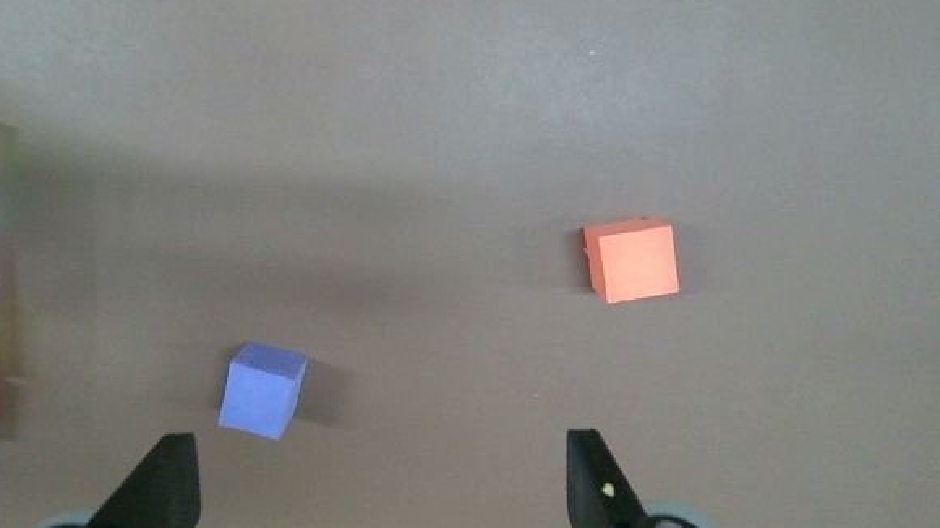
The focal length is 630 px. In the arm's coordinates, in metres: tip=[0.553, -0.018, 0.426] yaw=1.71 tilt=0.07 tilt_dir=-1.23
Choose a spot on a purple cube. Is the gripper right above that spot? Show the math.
Purple cube: pixel (264, 374)
Going straight down, the gripper lands at: (442, 215)
Offset right in the image ~ -0.157 m
Offset up in the image ~ -0.136 m
Image right, in the arm's axes = (cos(yaw), sin(yaw)) = (cos(1.71), sin(1.71)) = (-0.139, 0.990)
Image up, in the arm's axes = (-sin(yaw), cos(yaw)) = (-0.990, -0.139)
Move = offset right * image right + offset up * image up = -0.157 * (-0.139, 0.990) + (-0.136) * (-0.990, -0.139) = (0.156, -0.137) m
New position = tip + move = (0.553, -0.018) + (0.156, -0.137) = (0.709, -0.155) m
Distance to move = sqrt(0.156**2 + (-0.137)**2) = 0.208 m
Lined up (within 0.02 m)? 0.208 >= 0.02, so no
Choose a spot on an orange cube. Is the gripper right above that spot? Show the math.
Orange cube: pixel (632, 256)
Going straight down, the gripper lands at: (442, 215)
Offset right in the image ~ 0.163 m
Offset up in the image ~ -0.028 m
Image right, in the arm's axes = (cos(yaw), sin(yaw)) = (cos(1.71), sin(1.71)) = (-0.139, 0.990)
Image up, in the arm's axes = (-sin(yaw), cos(yaw)) = (-0.990, -0.139)
Move = offset right * image right + offset up * image up = 0.163 * (-0.139, 0.990) + (-0.028) * (-0.990, -0.139) = (0.005, 0.165) m
New position = tip + move = (0.553, -0.018) + (0.005, 0.165) = (0.558, 0.147) m
Distance to move = sqrt(0.005**2 + 0.165**2) = 0.165 m
Lined up (within 0.02 m)? 0.165 >= 0.02, so no
